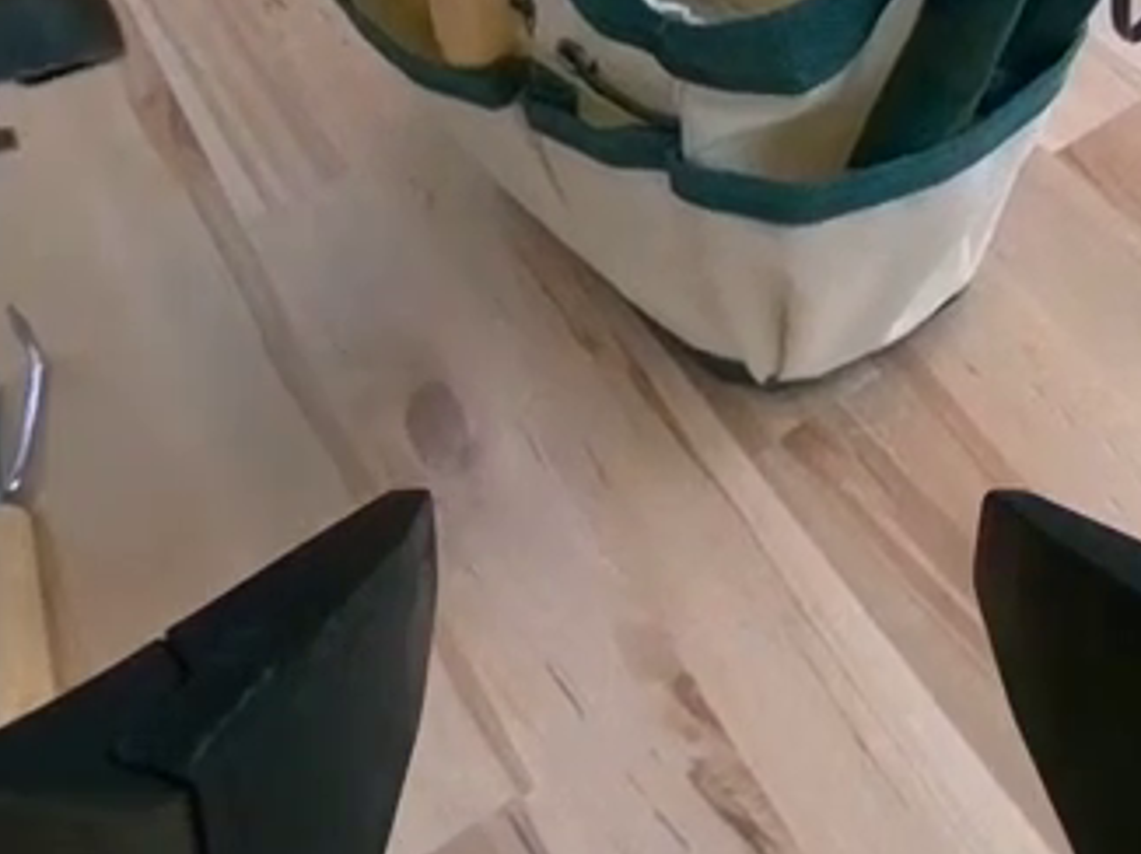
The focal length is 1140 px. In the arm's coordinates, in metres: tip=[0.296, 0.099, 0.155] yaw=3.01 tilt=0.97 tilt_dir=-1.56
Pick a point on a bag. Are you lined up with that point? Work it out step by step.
Bag: at (775, 92)
Where the gripper would land if lowered vertically: (835, 850)
Error right in the picture ~ 0.007 m (measured parallel to the ground, though from here the point appears left of the landing spot)
Error up in the picture ~ 0.107 m
Picture right, in the arm's axes = (cos(yaw), sin(yaw)) = (cos(3.01), sin(3.01)) = (-0.991, 0.131)
Picture up, in the arm's axes = (-sin(yaw), cos(yaw)) = (-0.131, -0.991)
Move = error right * picture right + error up * picture up = 0.007 * (-0.991, 0.131) + 0.107 * (-0.131, -0.991) = (-0.021, -0.105) m
Target = tip + move = (0.296, 0.099) + (-0.021, -0.105) = (0.275, -0.006) m
Distance to move = sqrt((-0.021)**2 + (-0.105)**2) = 0.107 m
Lined up (within 0.02 m)? 0.107 >= 0.02, so no
